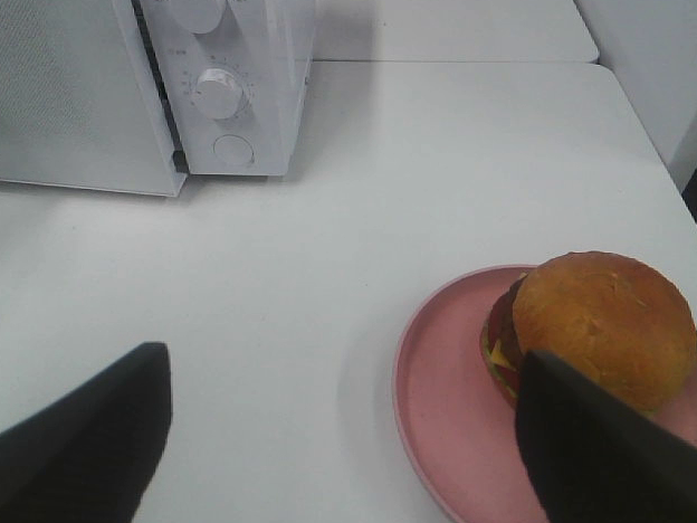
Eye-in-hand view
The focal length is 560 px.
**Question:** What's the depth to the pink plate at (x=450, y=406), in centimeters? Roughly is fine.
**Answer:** Roughly 36 centimeters.

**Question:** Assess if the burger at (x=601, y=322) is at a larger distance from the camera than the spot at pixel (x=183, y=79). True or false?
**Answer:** False.

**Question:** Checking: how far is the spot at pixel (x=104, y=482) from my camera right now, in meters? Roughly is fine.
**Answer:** Roughly 0.09 meters.

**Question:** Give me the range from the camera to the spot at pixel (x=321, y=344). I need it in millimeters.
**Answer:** Roughly 407 millimeters.

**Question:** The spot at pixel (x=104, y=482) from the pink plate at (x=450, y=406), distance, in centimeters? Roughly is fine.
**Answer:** Roughly 30 centimeters.

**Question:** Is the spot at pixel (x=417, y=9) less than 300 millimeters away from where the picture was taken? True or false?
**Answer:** False.

